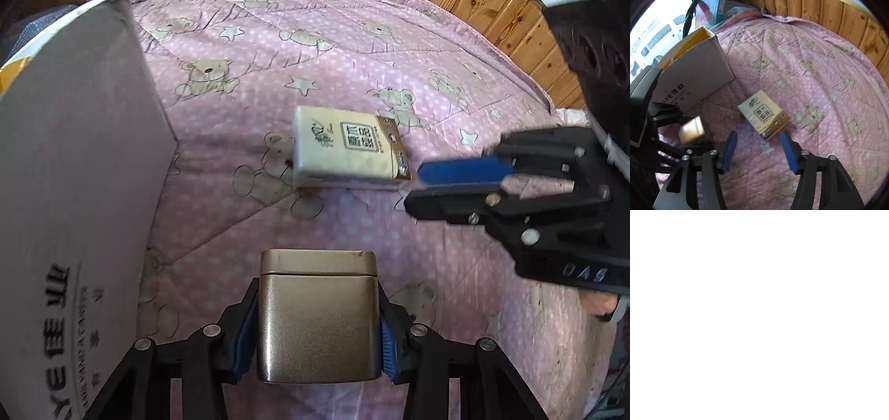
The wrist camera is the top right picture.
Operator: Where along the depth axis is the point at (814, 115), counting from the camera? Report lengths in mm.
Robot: 161 millimetres.
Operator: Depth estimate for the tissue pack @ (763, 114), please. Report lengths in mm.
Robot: 155 millimetres.
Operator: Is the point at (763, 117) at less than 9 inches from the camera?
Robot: Yes.
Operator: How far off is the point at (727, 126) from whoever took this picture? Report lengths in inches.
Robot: 7 inches.
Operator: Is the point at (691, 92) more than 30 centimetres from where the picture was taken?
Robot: No.
